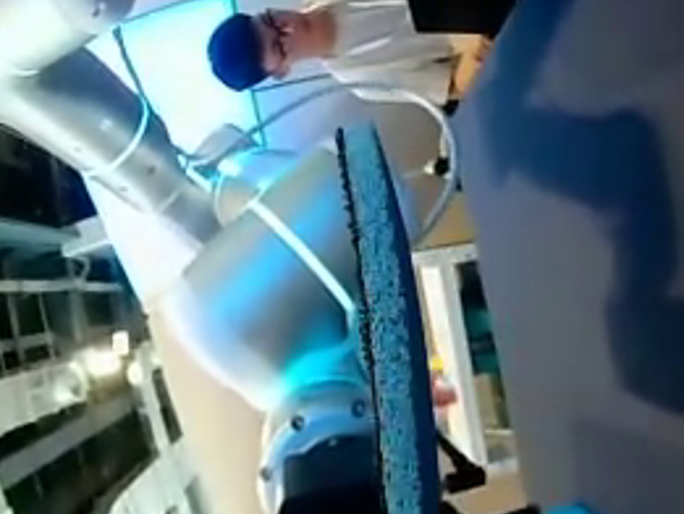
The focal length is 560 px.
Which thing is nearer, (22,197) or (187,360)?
(187,360)

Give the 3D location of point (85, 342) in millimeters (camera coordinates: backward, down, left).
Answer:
(-6183, 863, 3142)

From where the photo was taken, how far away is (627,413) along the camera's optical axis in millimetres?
484

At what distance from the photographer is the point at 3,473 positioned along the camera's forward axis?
13.580 feet

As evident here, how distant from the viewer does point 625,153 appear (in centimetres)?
42.6

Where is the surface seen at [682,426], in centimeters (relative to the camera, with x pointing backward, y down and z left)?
(-38.2, 13.2, -28.3)

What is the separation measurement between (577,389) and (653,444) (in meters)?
0.179

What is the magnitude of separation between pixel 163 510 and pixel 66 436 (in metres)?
1.489

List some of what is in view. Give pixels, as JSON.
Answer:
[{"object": "thin black sheet", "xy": [389, 373]}]

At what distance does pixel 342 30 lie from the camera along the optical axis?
138.7cm

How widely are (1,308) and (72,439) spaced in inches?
63.29

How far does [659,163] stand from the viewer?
1.235 feet

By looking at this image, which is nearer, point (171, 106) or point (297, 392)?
point (297, 392)

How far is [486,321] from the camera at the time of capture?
1.788 metres

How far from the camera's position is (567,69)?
19.84 inches

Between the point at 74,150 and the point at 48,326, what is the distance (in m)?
5.994

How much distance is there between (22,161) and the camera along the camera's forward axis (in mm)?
5483

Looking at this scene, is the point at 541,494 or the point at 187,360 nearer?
the point at 541,494
